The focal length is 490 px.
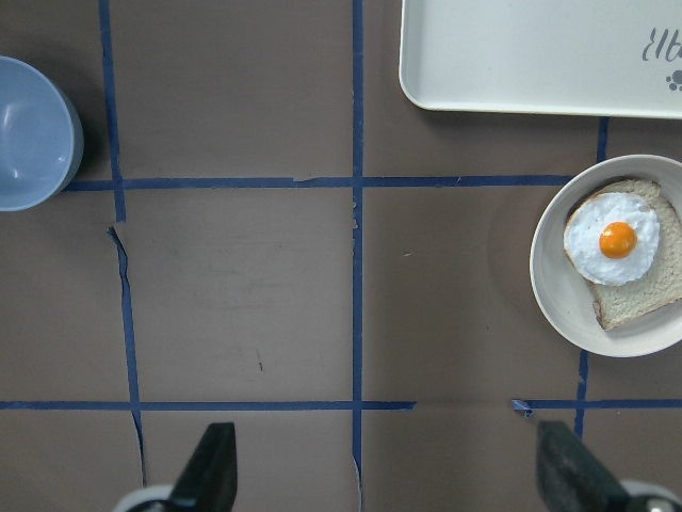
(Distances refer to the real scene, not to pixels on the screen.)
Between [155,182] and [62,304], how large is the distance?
16.4cm

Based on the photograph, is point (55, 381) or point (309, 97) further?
point (55, 381)

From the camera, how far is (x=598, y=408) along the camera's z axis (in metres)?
0.53

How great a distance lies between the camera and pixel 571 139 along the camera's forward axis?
484mm

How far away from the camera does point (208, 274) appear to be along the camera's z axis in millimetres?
507

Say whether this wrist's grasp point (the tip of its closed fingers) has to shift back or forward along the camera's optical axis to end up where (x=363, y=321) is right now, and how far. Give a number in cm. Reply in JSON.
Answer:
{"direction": "forward", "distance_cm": 35.5}

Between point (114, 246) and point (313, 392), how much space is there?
25.6 cm

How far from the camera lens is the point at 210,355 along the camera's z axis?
0.52 meters

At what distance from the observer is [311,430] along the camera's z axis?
0.54 metres

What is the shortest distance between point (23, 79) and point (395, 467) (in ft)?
1.74

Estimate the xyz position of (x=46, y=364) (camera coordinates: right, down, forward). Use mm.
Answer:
(-319, 116, 524)

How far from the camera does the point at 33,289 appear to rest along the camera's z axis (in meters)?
0.51

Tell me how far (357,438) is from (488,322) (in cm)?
19.0

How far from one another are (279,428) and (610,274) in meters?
0.37

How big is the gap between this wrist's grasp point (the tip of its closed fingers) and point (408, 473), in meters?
0.43

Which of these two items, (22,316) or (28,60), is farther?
(22,316)

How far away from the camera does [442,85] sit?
1.556ft

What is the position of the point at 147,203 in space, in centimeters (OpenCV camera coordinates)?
(-19.9, -5.2, 49.5)

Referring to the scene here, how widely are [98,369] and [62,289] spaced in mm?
93

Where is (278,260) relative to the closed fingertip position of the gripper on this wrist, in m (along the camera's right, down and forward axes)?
(-0.080, -0.053, 0.344)

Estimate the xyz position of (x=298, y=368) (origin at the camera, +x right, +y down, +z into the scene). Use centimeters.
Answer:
(-5.0, 12.1, 52.4)

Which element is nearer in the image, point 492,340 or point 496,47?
point 496,47

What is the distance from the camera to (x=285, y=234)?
0.50 metres

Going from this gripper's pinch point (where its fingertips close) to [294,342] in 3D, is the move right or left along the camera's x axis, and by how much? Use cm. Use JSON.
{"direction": "left", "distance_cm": 6.6}

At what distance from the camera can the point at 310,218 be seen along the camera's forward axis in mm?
497
